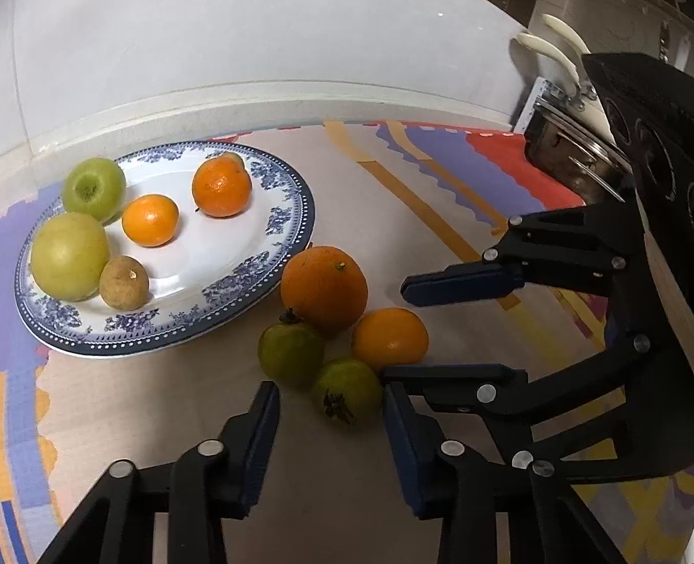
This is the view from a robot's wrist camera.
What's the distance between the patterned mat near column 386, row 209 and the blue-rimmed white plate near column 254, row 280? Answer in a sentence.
The real-world distance between the patterned mat near column 386, row 209 and the blue-rimmed white plate near column 254, row 280 is approximately 13.3 centimeters.
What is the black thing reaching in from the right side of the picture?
A robotic gripper
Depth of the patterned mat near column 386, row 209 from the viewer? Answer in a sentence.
The distance from the camera to the patterned mat near column 386, row 209 is 24.3 centimeters.
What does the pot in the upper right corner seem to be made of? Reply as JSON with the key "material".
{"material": "metal"}
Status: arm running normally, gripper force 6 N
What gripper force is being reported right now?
6 N
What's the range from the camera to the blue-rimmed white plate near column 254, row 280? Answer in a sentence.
Judging by eye, the blue-rimmed white plate near column 254, row 280 is 15.2 centimeters from the camera.
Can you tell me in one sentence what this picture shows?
Black robotic gripper fingers reach toward a small group of green and orange fruits on a colorful tablecloth, next to a blue-patterned plate holding more fruit.
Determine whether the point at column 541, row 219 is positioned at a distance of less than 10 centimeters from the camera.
no
